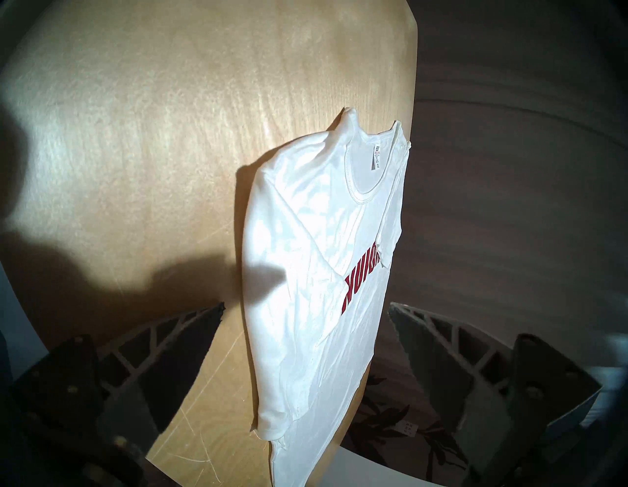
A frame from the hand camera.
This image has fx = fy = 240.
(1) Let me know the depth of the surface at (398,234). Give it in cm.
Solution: 52.5 centimeters.
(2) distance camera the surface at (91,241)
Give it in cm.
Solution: 6.6 centimeters.
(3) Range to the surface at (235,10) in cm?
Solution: 8.6 centimeters.
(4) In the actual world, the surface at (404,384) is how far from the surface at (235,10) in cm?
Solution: 180.6 centimeters.
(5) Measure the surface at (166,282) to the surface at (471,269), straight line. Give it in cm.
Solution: 118.9 centimeters.
